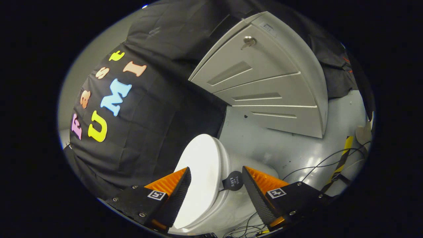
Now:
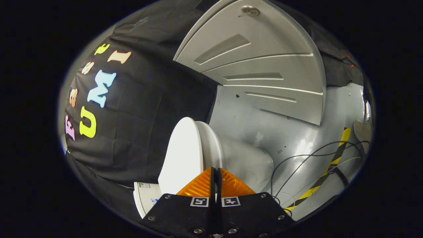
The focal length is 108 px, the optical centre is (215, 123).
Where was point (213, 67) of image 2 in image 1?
[223, 89]
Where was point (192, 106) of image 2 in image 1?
[202, 126]
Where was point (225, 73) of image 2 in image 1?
[233, 95]
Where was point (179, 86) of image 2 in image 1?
[191, 105]
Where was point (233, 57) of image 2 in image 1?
[240, 81]
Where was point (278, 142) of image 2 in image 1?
[283, 158]
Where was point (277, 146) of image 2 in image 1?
[282, 161]
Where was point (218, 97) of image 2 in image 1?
[228, 117]
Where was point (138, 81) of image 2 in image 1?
[152, 96]
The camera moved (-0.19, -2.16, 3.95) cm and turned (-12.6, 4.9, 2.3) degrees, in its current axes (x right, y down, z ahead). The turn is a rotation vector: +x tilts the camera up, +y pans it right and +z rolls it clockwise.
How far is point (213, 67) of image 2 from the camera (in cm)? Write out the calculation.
Same point in image 1: (223, 89)
Lens distortion: too large to triangulate
Depth by eye ~ 28.9 cm
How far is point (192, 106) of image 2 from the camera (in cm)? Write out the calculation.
Same point in image 1: (202, 126)
Lens distortion: small
Corrected for the turn = (202, 126) rotated by (12.6, -4.9, -2.3) degrees = (192, 103)
Disparity in y = 103 - 106 = -3 px, too small to triangulate
Depth by eye ~ 106.7 cm
